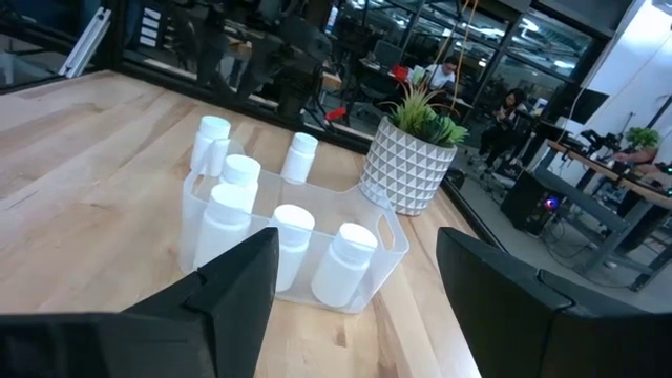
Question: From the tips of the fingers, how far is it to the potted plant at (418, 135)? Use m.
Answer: roughly 0.444 m

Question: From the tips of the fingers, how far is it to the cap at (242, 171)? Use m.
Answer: roughly 0.195 m

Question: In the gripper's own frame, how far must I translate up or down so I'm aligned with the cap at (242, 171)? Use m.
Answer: down 0.030 m

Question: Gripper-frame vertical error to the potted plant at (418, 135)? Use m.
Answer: down 0.053 m

